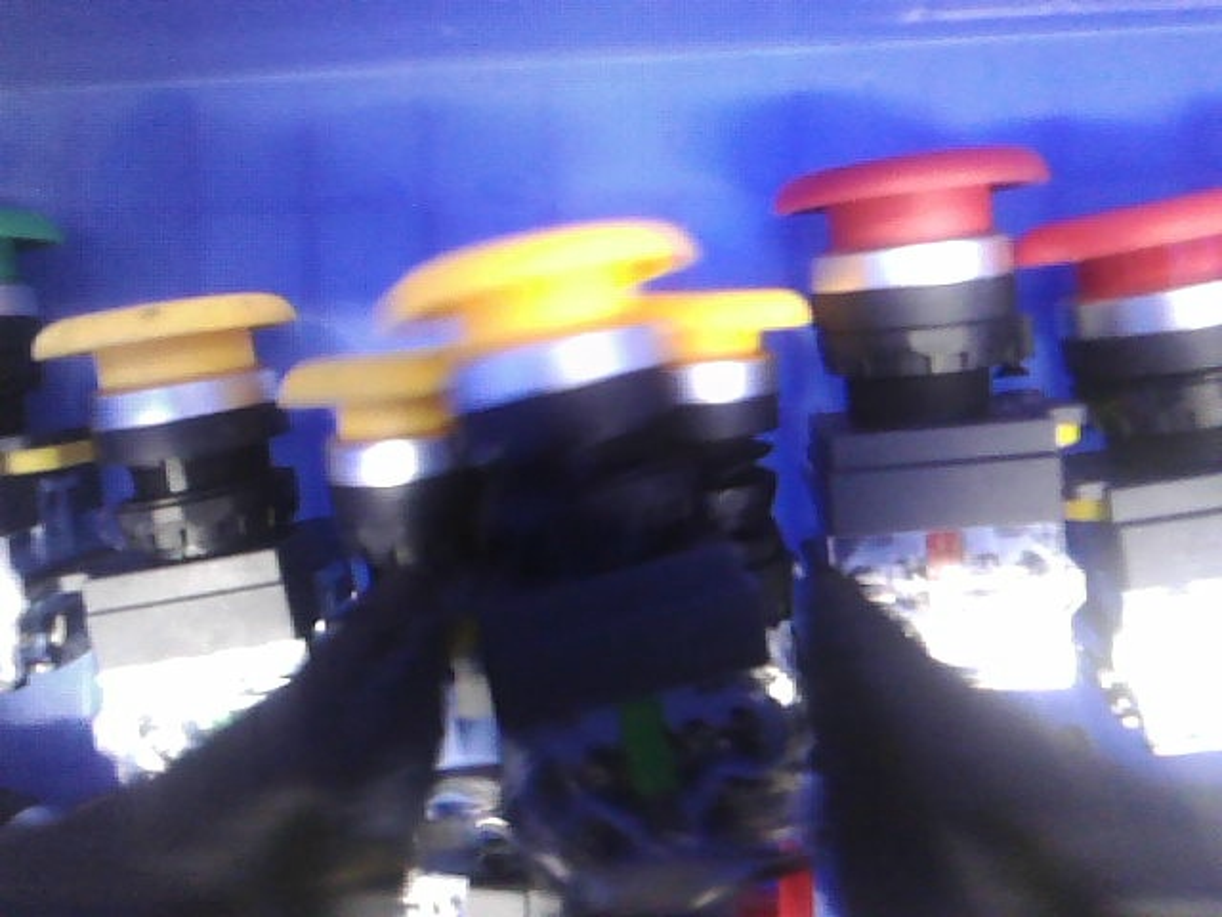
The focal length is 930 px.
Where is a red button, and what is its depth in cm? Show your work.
Position in the image: (892, 201)
Endpoints: (907, 155), (918, 242)
Apparent size = √((918 − 907)² + (242 − 155)²) = 88 px
Actual size ≈ 1.2 cm
Depth = focal length × actual size ÷ apparent size = 930 × 1.2 ÷ 88 = 12.7 cm
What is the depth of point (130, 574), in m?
0.144
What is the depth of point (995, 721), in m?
0.079
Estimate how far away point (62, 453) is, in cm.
15.1
